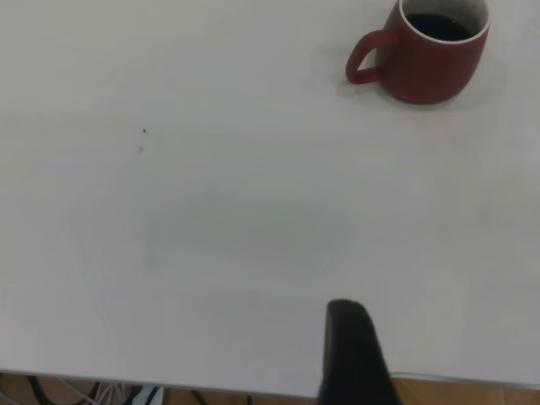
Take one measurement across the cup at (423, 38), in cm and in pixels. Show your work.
True span ≈ 9.0 cm
Edge pixels: (385, 24), (480, 59)
Span in pixels = sqrt((480 - 385)^2 + (59 - 24)^2) = 101 px
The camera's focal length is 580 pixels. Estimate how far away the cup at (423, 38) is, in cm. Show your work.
Distance from the camera = focal length * true span / span in pixels = 580 * 9.0 / 101 = 51.7 cm
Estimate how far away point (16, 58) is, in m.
0.617
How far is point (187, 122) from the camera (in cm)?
57.5
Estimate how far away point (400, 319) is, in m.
0.484
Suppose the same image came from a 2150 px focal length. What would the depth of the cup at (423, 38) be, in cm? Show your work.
Distance from the camera = focal length * true span / span in pixels = 2150 * 9.0 / 101 = 191.6 cm
